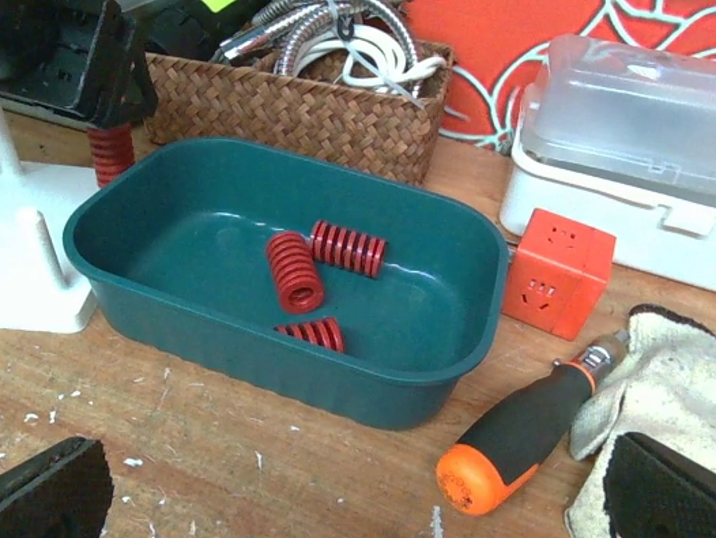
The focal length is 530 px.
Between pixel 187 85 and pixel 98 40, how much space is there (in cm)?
16.8

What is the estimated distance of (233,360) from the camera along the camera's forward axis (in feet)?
0.920

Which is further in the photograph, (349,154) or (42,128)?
(42,128)

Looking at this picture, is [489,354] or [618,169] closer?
[489,354]

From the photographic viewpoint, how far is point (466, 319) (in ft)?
1.161

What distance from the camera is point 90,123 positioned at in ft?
0.960

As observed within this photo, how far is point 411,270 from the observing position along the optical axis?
39.0 cm

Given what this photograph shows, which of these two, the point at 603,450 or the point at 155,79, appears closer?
the point at 603,450

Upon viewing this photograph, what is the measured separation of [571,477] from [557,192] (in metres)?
0.214

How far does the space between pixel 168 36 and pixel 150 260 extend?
19.6 centimetres

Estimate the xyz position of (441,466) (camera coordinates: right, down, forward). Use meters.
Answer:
(0.041, 0.096, 0.254)

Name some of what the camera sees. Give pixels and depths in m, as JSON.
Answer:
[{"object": "green tray", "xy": [370, 376], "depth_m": 0.242}]

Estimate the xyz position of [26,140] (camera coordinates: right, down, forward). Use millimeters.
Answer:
(-297, -114, 467)

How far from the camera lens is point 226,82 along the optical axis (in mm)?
430

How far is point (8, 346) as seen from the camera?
30.3 centimetres

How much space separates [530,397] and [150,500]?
199 millimetres

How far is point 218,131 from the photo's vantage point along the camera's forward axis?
458 mm

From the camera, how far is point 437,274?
384 millimetres
